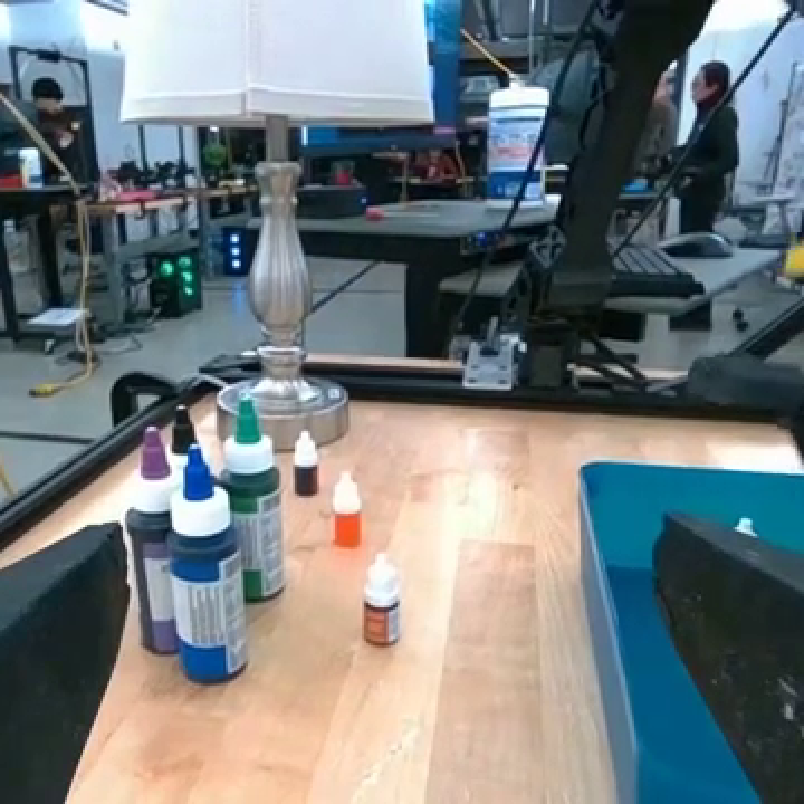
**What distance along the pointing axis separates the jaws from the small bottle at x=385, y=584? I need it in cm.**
23.3 centimetres.

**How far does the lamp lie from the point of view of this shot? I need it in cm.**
47.3 centimetres.

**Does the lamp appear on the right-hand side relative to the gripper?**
No.

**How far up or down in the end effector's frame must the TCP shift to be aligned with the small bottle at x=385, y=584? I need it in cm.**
Down by 16.3 centimetres.

